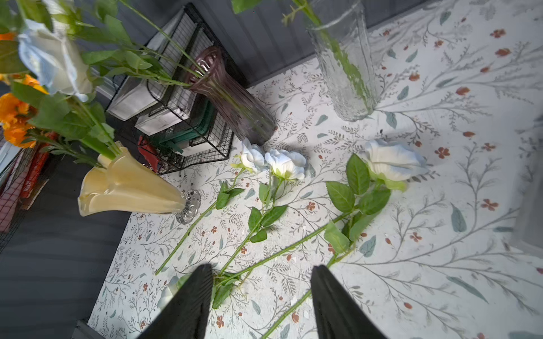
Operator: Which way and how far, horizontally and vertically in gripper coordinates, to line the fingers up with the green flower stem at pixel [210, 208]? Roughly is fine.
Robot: Left 14 centimetres / down 22 centimetres.
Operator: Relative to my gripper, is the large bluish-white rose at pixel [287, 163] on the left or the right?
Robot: Right.
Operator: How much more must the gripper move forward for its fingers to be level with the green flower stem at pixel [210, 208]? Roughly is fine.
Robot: About 32 centimetres.
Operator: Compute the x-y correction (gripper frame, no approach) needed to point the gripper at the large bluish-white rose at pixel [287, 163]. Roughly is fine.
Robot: Right 4 centimetres / down 7 centimetres.
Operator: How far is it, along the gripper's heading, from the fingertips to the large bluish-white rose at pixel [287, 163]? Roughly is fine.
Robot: About 26 centimetres.
